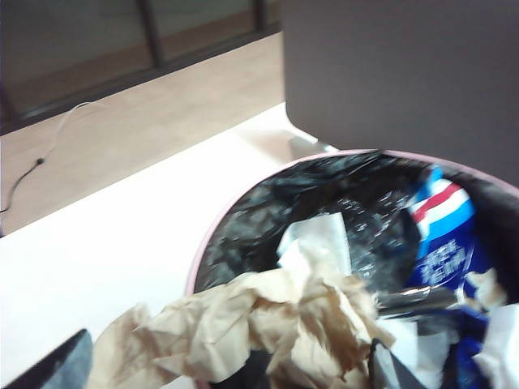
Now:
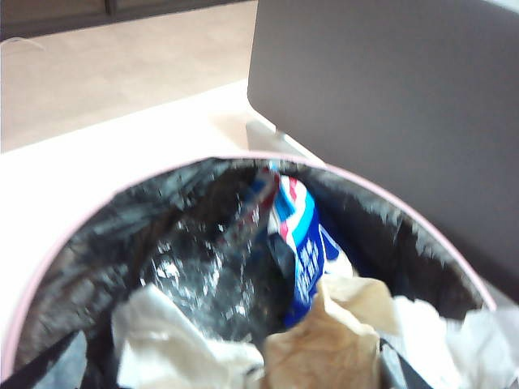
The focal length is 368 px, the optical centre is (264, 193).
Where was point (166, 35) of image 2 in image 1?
[211, 77]
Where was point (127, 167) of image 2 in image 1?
[187, 193]
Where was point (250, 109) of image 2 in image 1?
[290, 127]
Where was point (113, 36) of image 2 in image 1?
[165, 87]
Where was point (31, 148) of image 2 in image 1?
[106, 188]
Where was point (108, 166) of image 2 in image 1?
[170, 195]
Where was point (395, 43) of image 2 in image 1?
[413, 39]
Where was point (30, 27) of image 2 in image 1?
[94, 91]
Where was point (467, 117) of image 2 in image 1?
[496, 96]
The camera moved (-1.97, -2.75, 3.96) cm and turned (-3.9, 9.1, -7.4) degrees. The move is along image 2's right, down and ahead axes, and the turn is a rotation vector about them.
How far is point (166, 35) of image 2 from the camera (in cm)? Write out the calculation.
In image 1: (211, 77)
Lens distortion: small
Corrected for the turn = (211, 77) rotated by (3.9, -9.1, 7.4) degrees = (166, 34)
Disparity in y = 34 − 35 = -1 px, too small to triangulate
Depth by eye ≈ 258.4 cm
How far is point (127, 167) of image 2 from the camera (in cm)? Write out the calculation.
In image 1: (187, 193)
Lens distortion: small
Corrected for the turn = (187, 193) rotated by (3.9, -9.1, 7.4) degrees = (125, 153)
Disparity in y = 153 − 167 = -14 px
Pixels from centre = 153 − 193 = -40 px
Depth = (focal length × move down − pixels from centre × move ahead) / disparity = (368 × (-2.75) − (-40) × 3.96) / (-14) = (-1012 − (-158.4)) / (-14) = -853.6 / (-14) = 61.0 cm
